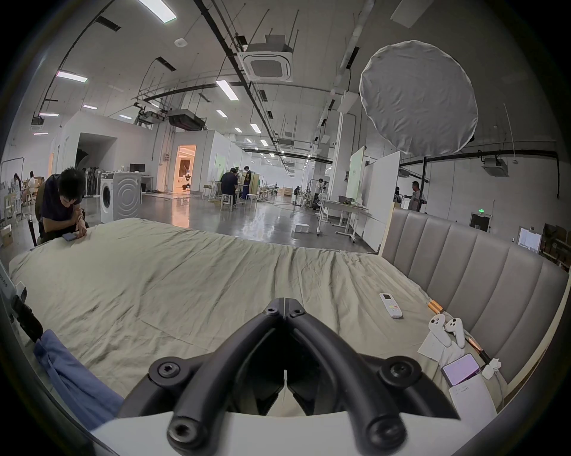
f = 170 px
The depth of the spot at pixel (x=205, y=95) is 5.02m.
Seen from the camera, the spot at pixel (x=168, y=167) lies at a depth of 6.16m.
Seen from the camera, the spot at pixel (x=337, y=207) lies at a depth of 3.32m.
